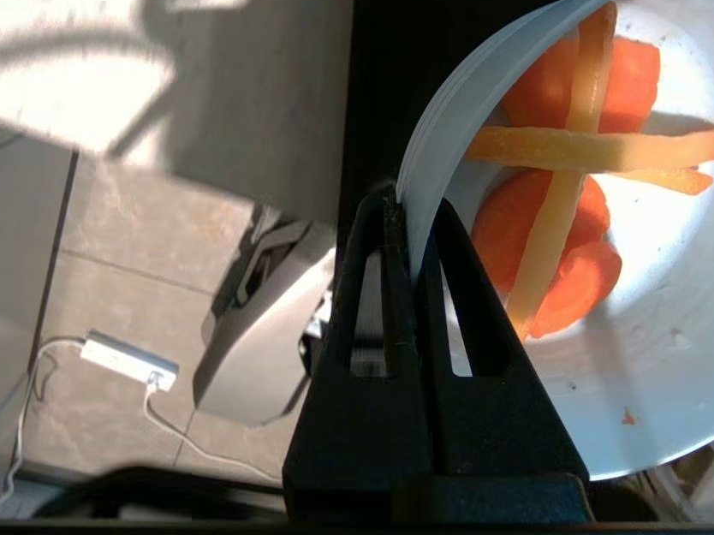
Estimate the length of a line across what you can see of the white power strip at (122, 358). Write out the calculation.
Actual size ≈ 20.9 cm
Edge pixels: (85, 343), (174, 379)
Size in pixels = √((174 - 85)² + (379 - 343)²) = 96 px
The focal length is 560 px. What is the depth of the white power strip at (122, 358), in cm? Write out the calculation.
Distance = focal length · actual size / size in pixels = 560 · 20.9 / 96 = 121.9 cm
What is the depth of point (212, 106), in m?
0.22
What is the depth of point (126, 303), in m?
1.18
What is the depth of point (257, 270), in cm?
105.9
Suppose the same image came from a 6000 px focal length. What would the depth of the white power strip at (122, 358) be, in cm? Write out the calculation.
Distance = focal length · actual size / size in pixels = 6000 · 20.9 / 96 = 1306.2 cm
